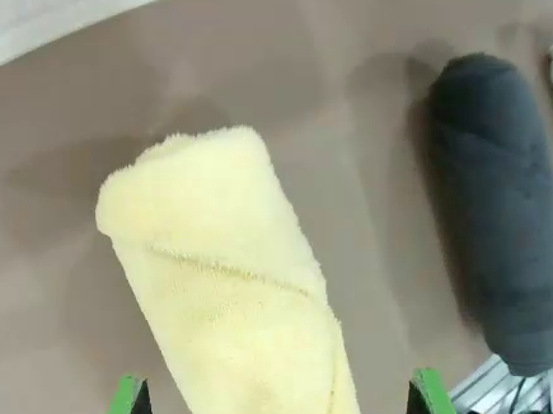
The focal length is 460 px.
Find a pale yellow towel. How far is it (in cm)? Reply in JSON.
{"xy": [242, 327], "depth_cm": 17.9}
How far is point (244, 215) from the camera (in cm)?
17.4
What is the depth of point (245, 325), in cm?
17.9
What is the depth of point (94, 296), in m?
0.222
